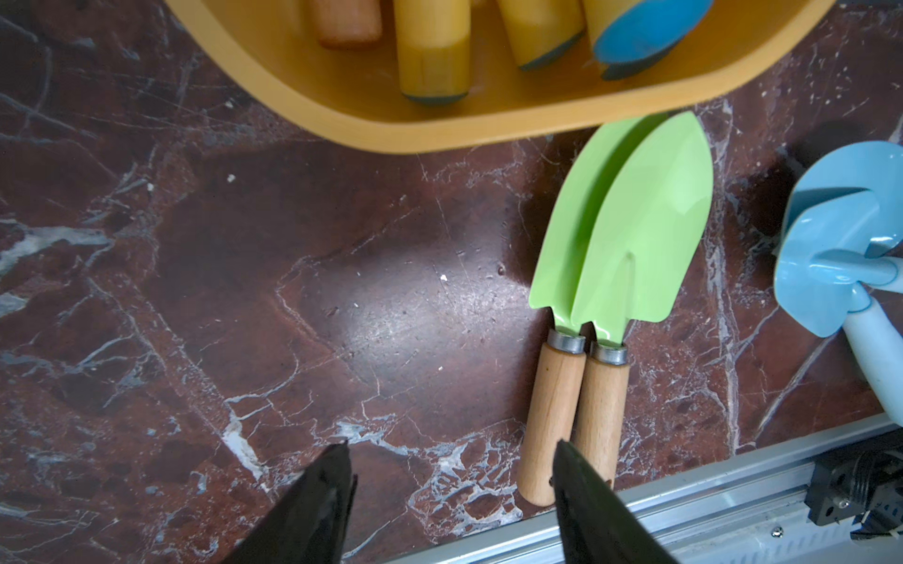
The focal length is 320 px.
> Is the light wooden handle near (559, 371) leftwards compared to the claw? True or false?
false
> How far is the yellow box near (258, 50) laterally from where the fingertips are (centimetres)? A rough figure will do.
left 4
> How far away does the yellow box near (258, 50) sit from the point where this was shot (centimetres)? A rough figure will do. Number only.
7
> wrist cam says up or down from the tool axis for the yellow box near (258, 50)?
up
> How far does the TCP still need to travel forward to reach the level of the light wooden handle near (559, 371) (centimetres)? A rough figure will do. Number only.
6
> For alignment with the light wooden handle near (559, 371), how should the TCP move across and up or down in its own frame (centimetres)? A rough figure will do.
right 5, down 2
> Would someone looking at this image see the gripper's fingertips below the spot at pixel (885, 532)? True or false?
false
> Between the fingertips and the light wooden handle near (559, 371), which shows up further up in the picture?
the light wooden handle near (559, 371)
